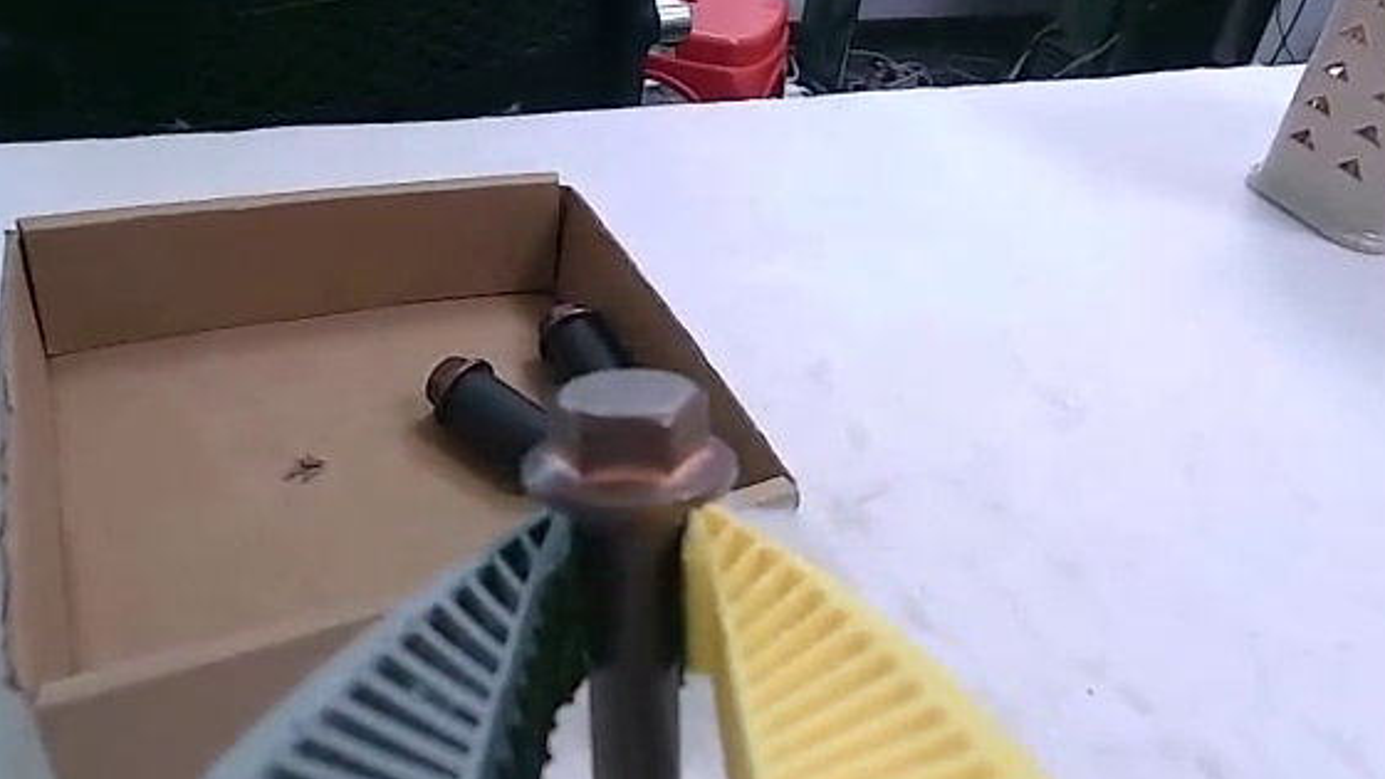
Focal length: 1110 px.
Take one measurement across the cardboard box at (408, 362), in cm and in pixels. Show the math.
Actual size ~ 17.1 cm
Opposite edges: (3, 556), (628, 258)
Size in pixels = sqrt((628 - 3)**2 + (556 - 258)**2) = 692 px
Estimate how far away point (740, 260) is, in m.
0.392
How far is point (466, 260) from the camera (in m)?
0.348
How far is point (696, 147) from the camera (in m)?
0.461
